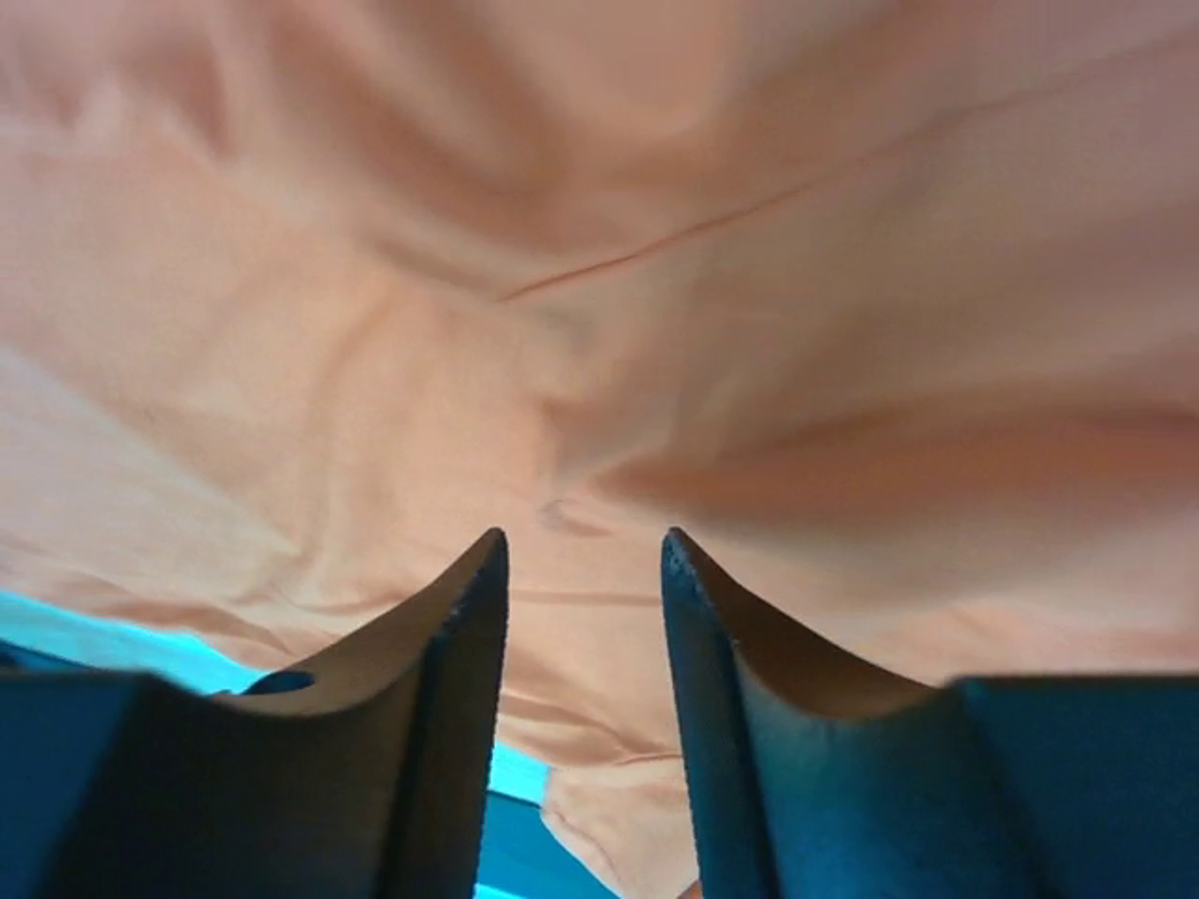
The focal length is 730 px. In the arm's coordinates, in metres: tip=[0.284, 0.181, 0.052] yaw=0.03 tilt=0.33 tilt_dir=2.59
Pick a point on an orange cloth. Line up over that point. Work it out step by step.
Orange cloth: pixel (810, 281)
Going straight down, the gripper lands at: (627, 441)
Gap right in the image ≈ 0.035 m
Gap up in the image ≈ 0.047 m
Image right, in the arm's axes = (cos(yaw), sin(yaw)) = (cos(0.03), sin(0.03)) = (1.000, 0.030)
Image up, in the arm's axes = (-sin(yaw), cos(yaw)) = (-0.030, 1.000)
Move = gap right × image right + gap up × image up = 0.035 × (1.000, 0.030) + 0.047 × (-0.030, 1.000) = (0.034, 0.048) m
New position = tip + move = (0.284, 0.181) + (0.034, 0.048) = (0.318, 0.229) m
Length of the move = √(0.034² + 0.048²) = 0.059 m
Lined up before moving (within 0.02 m)? 0.059 ≥ 0.02, so no
